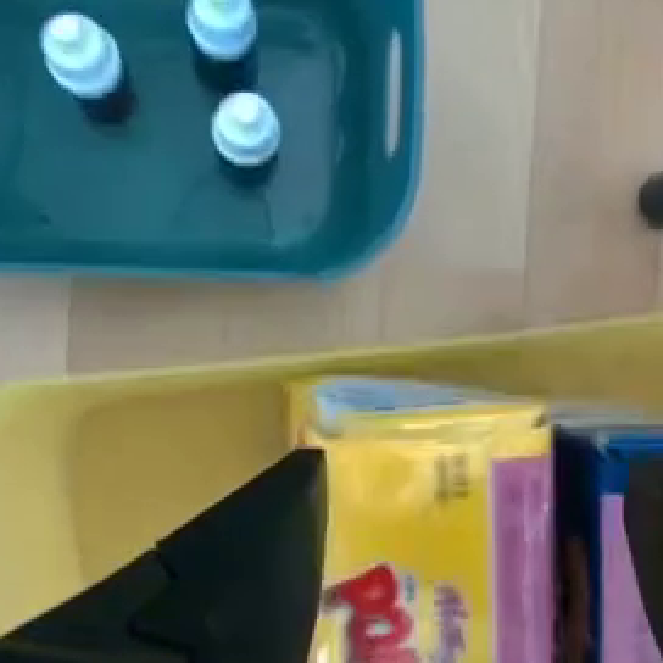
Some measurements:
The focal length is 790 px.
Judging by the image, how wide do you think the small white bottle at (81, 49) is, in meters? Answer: 0.017 meters
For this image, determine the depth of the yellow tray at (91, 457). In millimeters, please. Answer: 236 millimeters
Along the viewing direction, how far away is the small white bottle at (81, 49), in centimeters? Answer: 19.6 centimeters
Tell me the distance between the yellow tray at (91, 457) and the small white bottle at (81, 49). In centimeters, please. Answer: 11.5 centimeters
